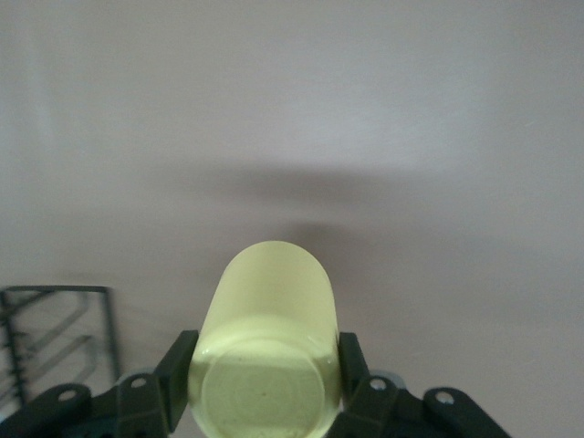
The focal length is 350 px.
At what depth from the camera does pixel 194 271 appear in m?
0.373

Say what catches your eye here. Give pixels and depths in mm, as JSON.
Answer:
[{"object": "yellow cup", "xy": [266, 357], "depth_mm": 120}]

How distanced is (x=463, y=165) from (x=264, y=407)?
28.7 cm

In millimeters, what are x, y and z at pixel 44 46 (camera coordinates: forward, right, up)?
(345, -247, 171)

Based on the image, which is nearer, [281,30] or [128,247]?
[281,30]

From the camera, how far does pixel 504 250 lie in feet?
1.103

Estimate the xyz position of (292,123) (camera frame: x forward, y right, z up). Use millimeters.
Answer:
(335, -2, 92)

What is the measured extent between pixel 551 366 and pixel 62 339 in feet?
1.741

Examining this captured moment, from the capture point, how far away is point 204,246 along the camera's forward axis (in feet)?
1.203

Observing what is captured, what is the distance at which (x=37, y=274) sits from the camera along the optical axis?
39.3 cm

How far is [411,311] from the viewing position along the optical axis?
1.170 feet

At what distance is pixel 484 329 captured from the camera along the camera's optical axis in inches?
13.87

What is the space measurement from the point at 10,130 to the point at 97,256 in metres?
0.157

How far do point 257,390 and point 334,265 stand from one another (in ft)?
0.788

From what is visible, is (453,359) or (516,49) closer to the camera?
(516,49)

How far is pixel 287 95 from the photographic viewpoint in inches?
13.02

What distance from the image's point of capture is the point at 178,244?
36.9 centimetres

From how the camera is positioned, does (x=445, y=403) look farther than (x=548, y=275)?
No
